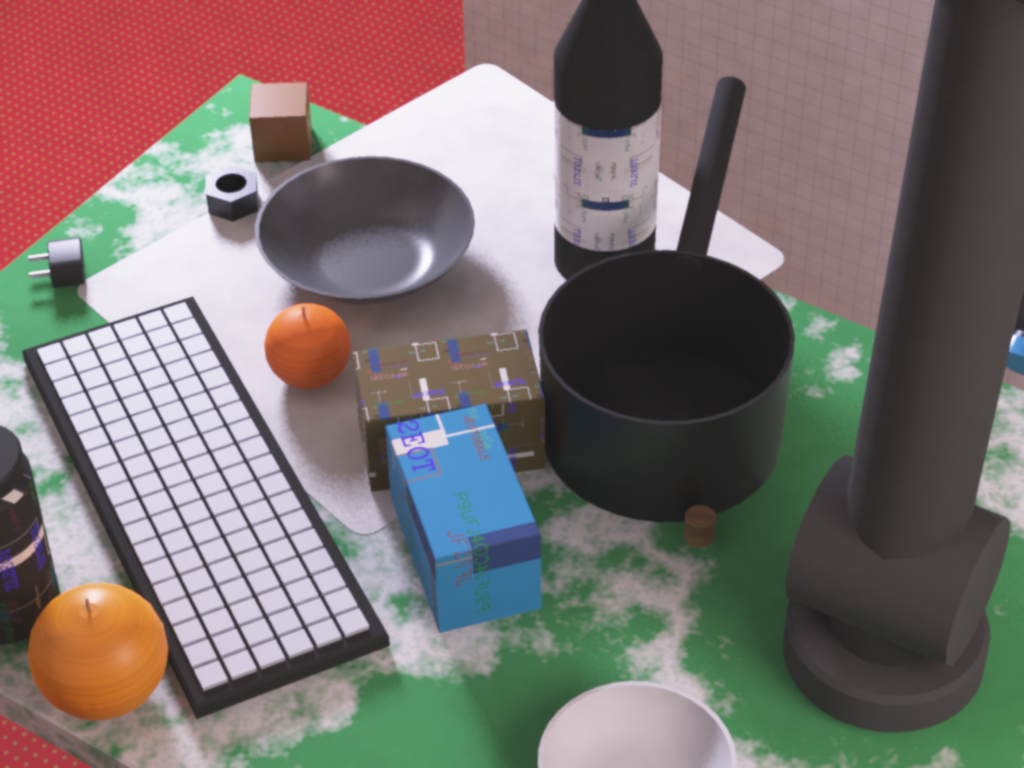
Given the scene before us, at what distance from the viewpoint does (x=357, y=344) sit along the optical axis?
164.7cm

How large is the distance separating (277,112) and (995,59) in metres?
0.780

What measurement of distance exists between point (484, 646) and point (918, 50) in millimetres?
738

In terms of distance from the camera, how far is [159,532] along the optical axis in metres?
1.496

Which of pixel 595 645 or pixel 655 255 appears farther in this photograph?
pixel 655 255

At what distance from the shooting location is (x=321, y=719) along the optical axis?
1.406 metres

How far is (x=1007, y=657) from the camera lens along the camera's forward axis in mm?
1433

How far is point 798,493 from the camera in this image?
1536 mm

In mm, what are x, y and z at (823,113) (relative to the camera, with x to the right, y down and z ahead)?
(275, -239, 2013)

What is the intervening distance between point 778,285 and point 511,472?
78.0cm

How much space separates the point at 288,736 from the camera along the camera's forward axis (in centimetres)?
139.7

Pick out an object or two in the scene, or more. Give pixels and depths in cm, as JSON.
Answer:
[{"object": "cylinder", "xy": [699, 526], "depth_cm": 148.8}, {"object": "pot", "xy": [668, 364], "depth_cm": 162.2}]

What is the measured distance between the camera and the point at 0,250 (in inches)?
109.27

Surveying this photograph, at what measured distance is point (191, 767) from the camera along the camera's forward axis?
4.532ft

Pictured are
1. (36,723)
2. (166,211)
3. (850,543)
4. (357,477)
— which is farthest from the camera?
(166,211)

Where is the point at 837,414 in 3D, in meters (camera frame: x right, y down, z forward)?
(0.227, 0.021, 1.590)

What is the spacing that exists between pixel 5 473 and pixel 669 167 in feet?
3.128

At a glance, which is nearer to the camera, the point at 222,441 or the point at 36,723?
the point at 36,723
